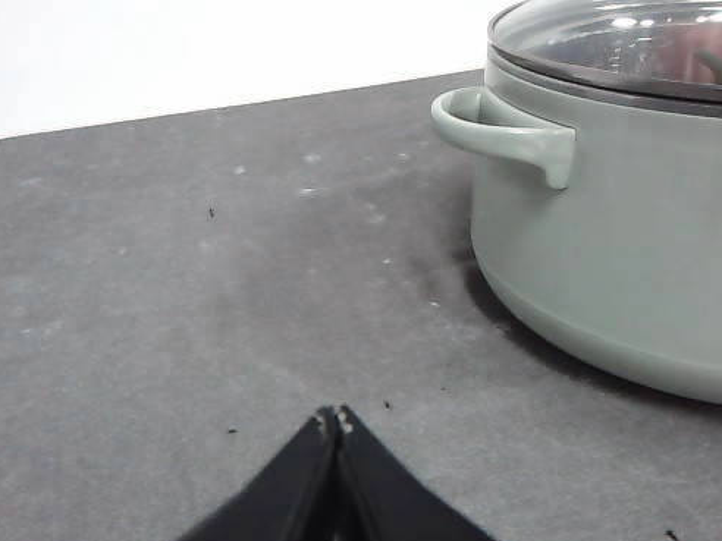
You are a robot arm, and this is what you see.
Question: What's the range from the camera to the spot at pixel (578, 151) (inches)?
Answer: 10.4 inches

Question: At what distance from the camera does the spot at pixel (614, 496) appear (inches)?
Answer: 10.3 inches

Question: Distance of the spot at pixel (254, 414) from the lens (inches)?
Answer: 12.5 inches

Question: Say the depth of the spot at pixel (179, 251). [inches]
Answer: 18.4 inches

Question: Find out if the spot at pixel (104, 308) is farther than 6.4 inches from the camera
Answer yes or no.
Answer: yes

Question: the spot at pixel (281, 315) or the spot at pixel (511, 251) nearer to camera
Answer: the spot at pixel (511, 251)

